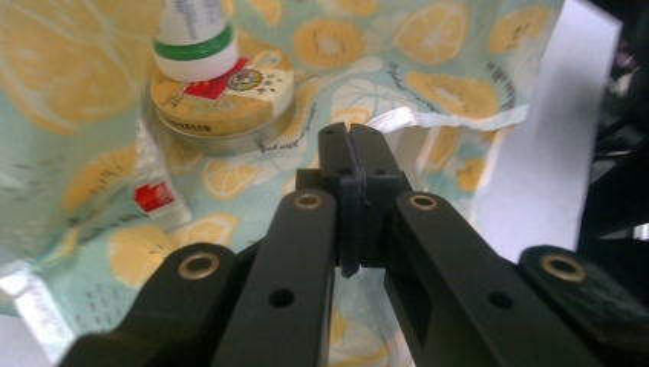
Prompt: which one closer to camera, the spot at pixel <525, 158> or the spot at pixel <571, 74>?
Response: Of the spot at pixel <525, 158> and the spot at pixel <571, 74>, nearest the camera position is the spot at pixel <525, 158>.

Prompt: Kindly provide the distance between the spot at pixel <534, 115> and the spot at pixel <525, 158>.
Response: The actual distance between the spot at pixel <534, 115> and the spot at pixel <525, 158> is close to 4.5 centimeters.

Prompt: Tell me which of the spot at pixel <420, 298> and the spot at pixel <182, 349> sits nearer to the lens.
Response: Depth-wise, of the spot at pixel <420, 298> and the spot at pixel <182, 349>, the nearer is the spot at pixel <182, 349>.

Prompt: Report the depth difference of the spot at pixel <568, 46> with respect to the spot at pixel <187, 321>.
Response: In this image, the spot at pixel <568, 46> is behind the spot at pixel <187, 321> by roughly 26.3 centimeters.

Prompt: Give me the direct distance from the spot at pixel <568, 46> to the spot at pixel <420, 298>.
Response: Measured in 3D, the distance from the spot at pixel <568, 46> to the spot at pixel <420, 298> is 34.7 centimeters.

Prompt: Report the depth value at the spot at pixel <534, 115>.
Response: From where the picture was taken, the spot at pixel <534, 115> is about 26.6 centimeters away.

